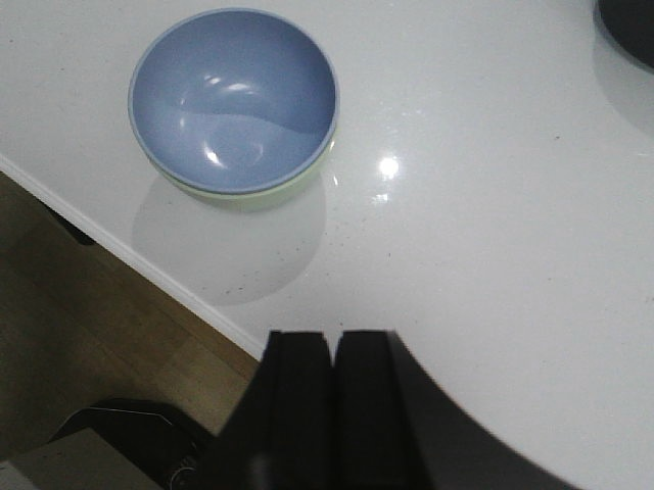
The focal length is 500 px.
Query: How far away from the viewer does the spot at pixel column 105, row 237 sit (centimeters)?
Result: 36.5
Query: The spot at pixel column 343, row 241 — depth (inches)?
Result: 14.2
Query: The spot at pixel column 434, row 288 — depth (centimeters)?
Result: 34.6
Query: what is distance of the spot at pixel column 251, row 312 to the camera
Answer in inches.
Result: 13.4
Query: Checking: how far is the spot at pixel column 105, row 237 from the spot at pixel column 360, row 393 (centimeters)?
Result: 32.0
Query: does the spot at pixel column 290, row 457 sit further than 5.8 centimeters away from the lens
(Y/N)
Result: Y
